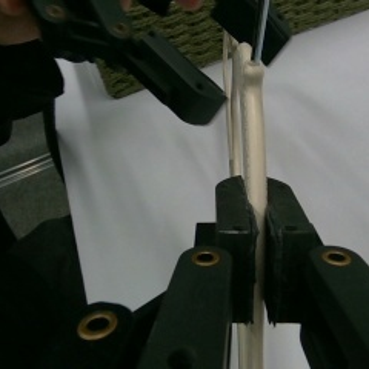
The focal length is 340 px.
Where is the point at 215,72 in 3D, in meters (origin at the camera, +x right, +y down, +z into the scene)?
(0.036, -0.124, 0.371)

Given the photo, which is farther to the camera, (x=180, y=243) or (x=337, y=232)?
(x=180, y=243)

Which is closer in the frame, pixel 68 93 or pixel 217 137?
pixel 217 137

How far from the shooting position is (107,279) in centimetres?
22.8

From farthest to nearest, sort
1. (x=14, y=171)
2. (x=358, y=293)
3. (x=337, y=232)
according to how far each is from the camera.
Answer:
(x=14, y=171) > (x=337, y=232) > (x=358, y=293)

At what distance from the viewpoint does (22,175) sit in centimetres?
150.0

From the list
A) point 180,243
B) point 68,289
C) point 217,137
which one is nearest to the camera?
point 180,243

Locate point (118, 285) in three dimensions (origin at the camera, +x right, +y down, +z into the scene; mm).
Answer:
(-42, 66, 223)

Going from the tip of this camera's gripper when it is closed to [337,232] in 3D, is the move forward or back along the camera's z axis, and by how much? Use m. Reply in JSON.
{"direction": "forward", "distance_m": 0.098}

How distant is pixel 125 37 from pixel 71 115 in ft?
0.814

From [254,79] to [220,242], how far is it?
4.4cm

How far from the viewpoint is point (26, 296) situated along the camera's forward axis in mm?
337

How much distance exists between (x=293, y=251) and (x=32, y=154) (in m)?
1.672

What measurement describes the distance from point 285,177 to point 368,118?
0.098m

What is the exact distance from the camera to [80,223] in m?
0.266

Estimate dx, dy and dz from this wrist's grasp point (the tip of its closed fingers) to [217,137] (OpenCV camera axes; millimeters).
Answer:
(9, -49, 188)

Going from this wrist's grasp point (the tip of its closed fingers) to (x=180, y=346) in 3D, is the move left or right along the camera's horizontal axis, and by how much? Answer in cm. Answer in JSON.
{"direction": "left", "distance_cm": 2.2}

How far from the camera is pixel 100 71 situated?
1.186 feet

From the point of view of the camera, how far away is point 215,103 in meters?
0.149

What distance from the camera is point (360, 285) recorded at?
2.33 inches

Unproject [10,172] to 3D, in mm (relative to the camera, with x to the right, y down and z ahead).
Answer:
(-747, -50, 1529)

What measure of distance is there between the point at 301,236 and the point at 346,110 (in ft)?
0.839

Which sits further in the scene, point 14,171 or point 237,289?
point 14,171

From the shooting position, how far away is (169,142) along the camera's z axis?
0.309 metres

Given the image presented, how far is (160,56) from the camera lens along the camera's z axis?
14.4 centimetres

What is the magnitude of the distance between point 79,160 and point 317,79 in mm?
246

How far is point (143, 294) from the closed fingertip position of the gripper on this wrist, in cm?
12.9
